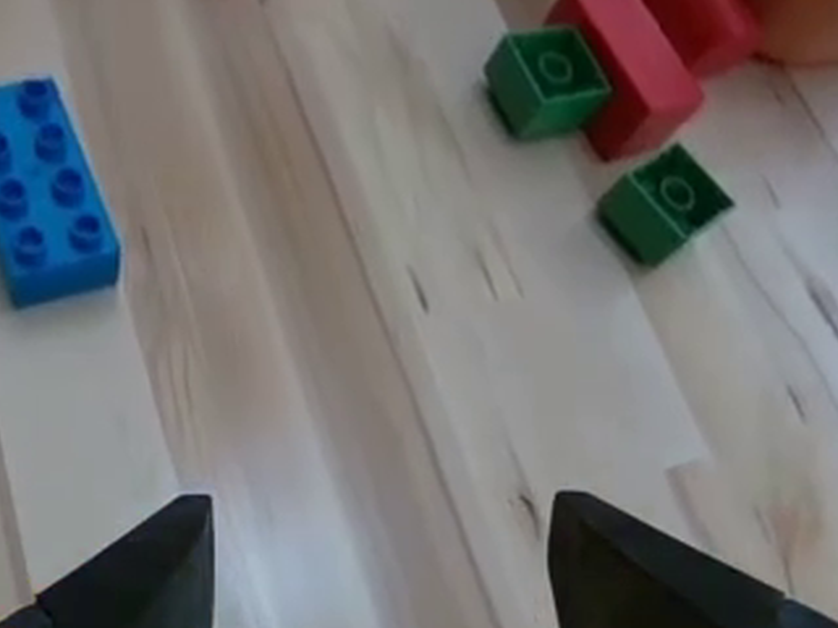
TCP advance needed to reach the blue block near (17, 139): 15.9 cm
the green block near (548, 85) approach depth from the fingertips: 22.7 cm
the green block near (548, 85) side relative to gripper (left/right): right
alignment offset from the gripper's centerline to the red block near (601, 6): 10.0 cm to the right / 7.9 cm up
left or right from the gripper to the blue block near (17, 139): left
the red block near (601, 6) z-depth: 31.1 cm
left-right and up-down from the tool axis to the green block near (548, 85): 7.9 cm to the right / 5.1 cm up
